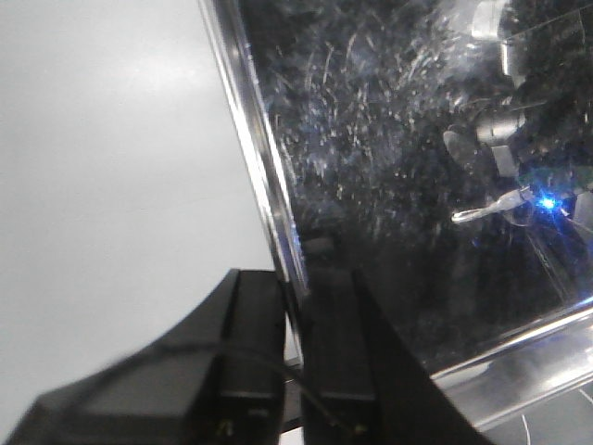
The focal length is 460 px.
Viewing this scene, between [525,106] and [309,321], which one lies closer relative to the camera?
[309,321]

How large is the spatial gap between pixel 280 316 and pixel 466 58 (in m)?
0.094

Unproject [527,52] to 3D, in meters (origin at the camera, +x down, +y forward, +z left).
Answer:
(-0.045, 0.139, -0.073)

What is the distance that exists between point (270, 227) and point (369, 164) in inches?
1.46

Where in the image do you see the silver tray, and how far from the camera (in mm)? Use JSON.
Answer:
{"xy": [417, 184], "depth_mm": 140}

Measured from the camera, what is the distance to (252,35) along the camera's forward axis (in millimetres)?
128

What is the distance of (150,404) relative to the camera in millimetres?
62

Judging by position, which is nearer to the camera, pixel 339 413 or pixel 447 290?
pixel 339 413

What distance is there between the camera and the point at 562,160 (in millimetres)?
153

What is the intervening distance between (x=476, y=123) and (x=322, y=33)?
54 millimetres

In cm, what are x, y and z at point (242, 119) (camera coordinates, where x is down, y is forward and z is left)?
(-2.2, 12.3, 1.1)

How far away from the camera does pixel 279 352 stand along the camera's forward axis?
90 millimetres

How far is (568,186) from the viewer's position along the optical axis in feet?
0.515

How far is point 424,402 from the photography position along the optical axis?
7.1cm

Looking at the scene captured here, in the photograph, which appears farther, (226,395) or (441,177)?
(441,177)

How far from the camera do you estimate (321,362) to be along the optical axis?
0.079 meters

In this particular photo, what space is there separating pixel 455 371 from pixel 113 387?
0.403 ft

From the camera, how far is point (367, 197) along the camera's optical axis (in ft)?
0.454
